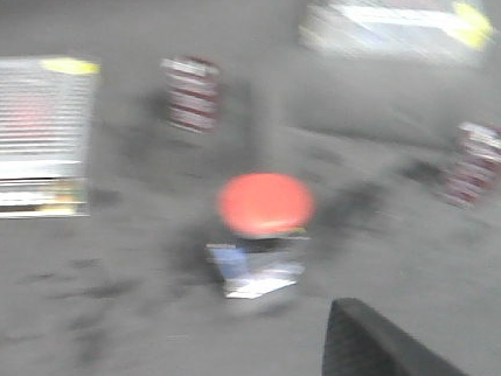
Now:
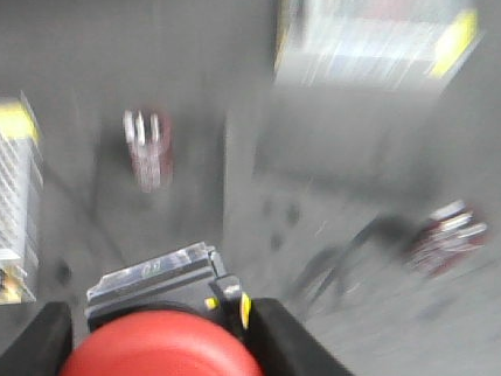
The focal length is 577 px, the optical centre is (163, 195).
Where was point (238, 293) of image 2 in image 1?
moved
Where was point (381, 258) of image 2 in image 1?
[410, 189]
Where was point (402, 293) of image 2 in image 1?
[433, 218]
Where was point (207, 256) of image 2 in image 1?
moved
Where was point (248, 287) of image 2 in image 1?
hidden
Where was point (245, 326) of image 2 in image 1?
on the gripper
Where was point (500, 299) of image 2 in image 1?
out of view
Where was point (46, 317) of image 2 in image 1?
on the gripper
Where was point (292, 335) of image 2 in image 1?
on the gripper
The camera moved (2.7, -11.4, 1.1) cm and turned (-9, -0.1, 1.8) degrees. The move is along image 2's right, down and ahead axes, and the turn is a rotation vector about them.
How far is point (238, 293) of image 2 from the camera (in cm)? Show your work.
Match in image 1: it moved, so can't triangulate
Estimated depth ~ 11.9 cm
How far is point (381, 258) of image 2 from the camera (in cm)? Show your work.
Match in image 1: (410, 189)
Lens distortion: small
Without the rotation = (410, 189) rotated by (9, 0.1, -1.8) degrees = (413, 89)
Parallax in y = 89 - 258 = -169 px
Pixels from centre = 89 - 195 = -106 px
Depth = (focal length * move down - pixels from centre * move ahead) / parallax = (577 * (-11.4) - (-106) * 1.1) / (-169) = (-6577.8 - (-116.6)) / (-169) = -6461.2 / (-169) = 38.2 cm
